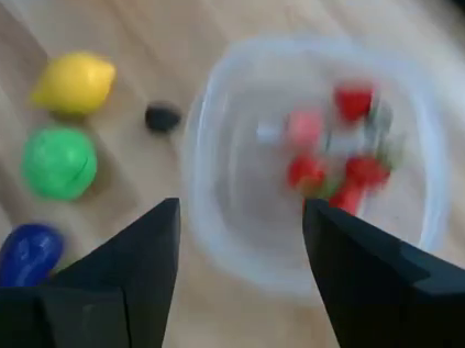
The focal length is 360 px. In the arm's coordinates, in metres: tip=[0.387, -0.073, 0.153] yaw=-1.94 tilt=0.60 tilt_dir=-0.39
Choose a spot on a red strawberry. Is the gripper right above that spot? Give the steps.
Red strawberry: at (353, 96)
Where the gripper would land: (222, 230)
Offset right in the image ≈ 0.100 m
Offset up in the image ≈ 0.102 m
Image right, in the arm's axes = (cos(yaw), sin(yaw)) = (cos(-1.94), sin(-1.94)) = (-0.361, -0.933)
Image up, in the arm's axes = (-sin(yaw), cos(yaw)) = (0.933, -0.361)
Move = offset right * image right + offset up * image up = 0.100 * (-0.361, -0.933) + 0.102 * (0.933, -0.361) = (0.059, -0.130) m
Target = tip + move = (0.387, -0.073) + (0.059, -0.130) = (0.446, -0.203) m
Distance to move = sqrt(0.059^2 + (-0.130)^2) = 0.143 m
Lined up (within 0.02 m)? 0.143 >= 0.02, so no
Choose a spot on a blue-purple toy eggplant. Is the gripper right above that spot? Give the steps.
Blue-purple toy eggplant: at (33, 245)
Where the gripper would land: (222, 230)
Offset right in the image ≈ -0.125 m
Offset up in the image ≈ -0.012 m
Image right, in the arm's axes = (cos(yaw), sin(yaw)) = (cos(-1.94), sin(-1.94)) = (-0.361, -0.933)
Image up, in the arm's axes = (-sin(yaw), cos(yaw)) = (0.933, -0.361)
Move = offset right * image right + offset up * image up = -0.125 * (-0.361, -0.933) + (-0.012) * (0.933, -0.361) = (0.034, 0.121) m
Target = tip + move = (0.387, -0.073) + (0.034, 0.121) = (0.421, 0.048) m
Distance to move = sqrt(0.034^2 + 0.121^2) = 0.126 m
Lined up (within 0.02 m)? 0.126 >= 0.02, so no
